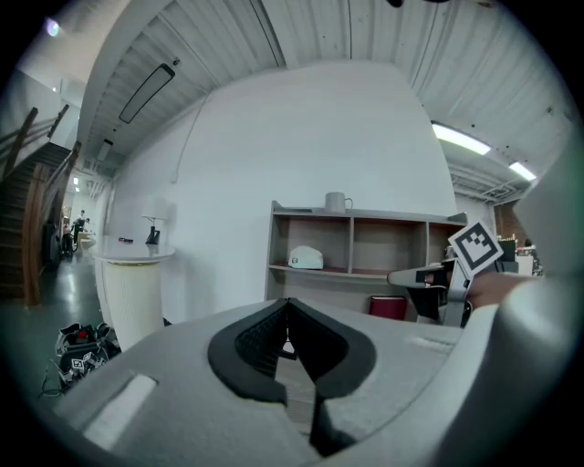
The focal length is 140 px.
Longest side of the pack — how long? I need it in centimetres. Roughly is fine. Around 13 cm long.
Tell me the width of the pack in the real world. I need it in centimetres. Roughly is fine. Looks like 9 cm.
